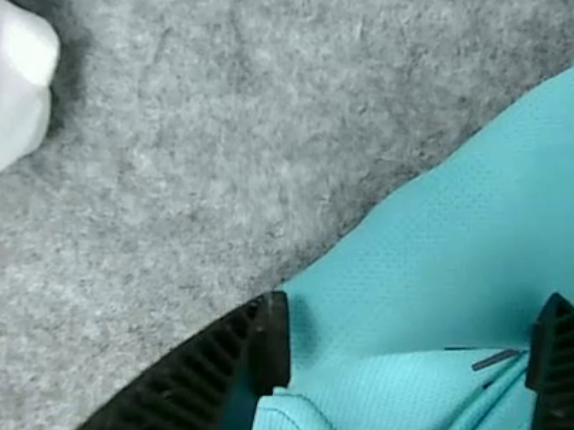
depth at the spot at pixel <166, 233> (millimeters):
155
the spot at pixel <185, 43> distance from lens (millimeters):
143
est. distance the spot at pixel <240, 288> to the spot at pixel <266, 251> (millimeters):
11
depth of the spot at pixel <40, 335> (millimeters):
163
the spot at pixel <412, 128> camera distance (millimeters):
149
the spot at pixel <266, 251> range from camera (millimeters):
157
